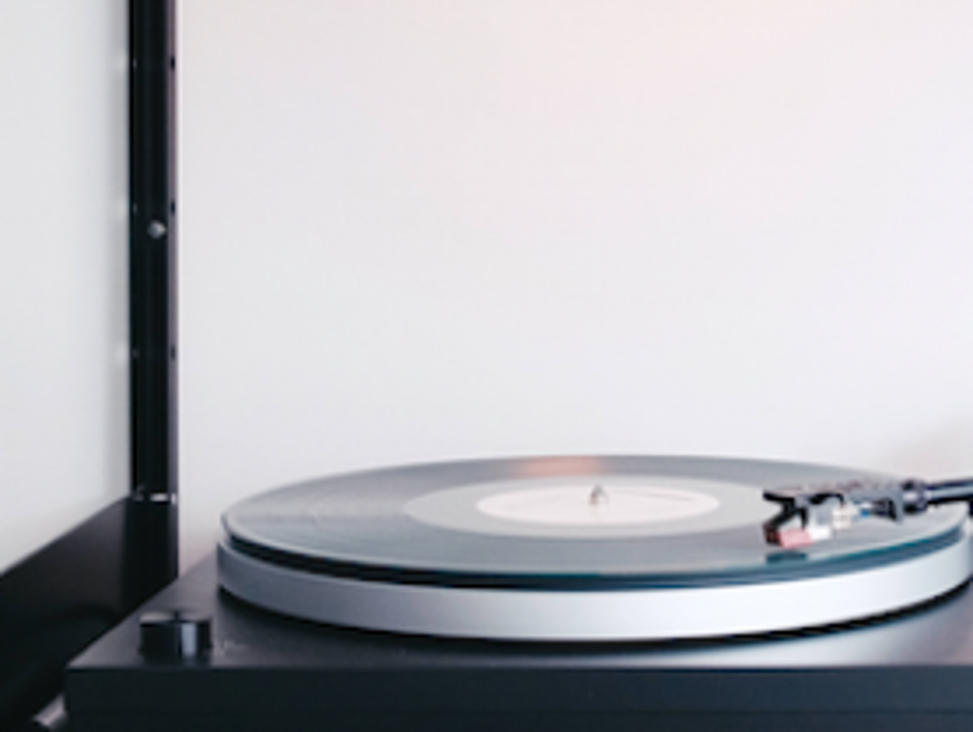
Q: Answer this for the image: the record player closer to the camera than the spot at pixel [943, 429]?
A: yes
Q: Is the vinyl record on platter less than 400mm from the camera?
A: no
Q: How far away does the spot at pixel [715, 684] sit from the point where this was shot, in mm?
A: approximately 743mm
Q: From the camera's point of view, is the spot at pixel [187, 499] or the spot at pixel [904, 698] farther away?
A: the spot at pixel [187, 499]
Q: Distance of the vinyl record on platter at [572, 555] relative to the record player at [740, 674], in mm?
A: approximately 79mm
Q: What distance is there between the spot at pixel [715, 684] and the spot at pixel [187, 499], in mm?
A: approximately 491mm
